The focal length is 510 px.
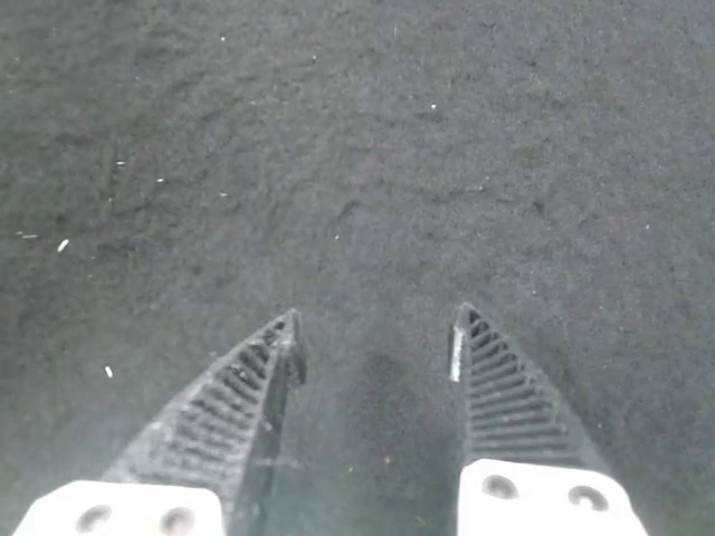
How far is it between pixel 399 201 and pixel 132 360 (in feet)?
0.316

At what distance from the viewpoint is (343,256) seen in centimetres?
16.3

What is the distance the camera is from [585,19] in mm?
193

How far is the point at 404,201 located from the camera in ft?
0.554

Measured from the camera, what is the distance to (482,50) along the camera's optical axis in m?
0.185

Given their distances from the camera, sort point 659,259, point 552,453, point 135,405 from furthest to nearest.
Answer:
point 659,259 → point 135,405 → point 552,453

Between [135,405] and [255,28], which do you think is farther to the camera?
[255,28]

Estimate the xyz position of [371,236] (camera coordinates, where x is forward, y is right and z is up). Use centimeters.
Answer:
(16.5, 0.7, 0.8)

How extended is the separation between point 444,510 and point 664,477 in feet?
0.225

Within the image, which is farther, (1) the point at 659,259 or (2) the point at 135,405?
(1) the point at 659,259

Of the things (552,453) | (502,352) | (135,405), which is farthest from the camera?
(135,405)

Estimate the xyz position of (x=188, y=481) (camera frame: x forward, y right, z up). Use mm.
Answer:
(80, -26, -35)

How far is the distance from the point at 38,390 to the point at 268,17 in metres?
0.143

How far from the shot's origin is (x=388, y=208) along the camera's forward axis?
6.61 inches

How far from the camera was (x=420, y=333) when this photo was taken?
0.520 feet

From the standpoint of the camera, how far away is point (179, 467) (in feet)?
0.271

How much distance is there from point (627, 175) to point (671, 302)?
1.78 inches

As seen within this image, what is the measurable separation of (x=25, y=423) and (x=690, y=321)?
0.678 ft

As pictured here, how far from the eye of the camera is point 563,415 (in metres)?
0.093

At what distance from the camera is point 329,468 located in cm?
14.7

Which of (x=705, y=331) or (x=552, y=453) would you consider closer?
(x=552, y=453)

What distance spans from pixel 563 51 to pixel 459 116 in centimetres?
4.9

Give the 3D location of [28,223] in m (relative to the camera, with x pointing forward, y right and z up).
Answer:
(0.159, -0.101, 0.011)
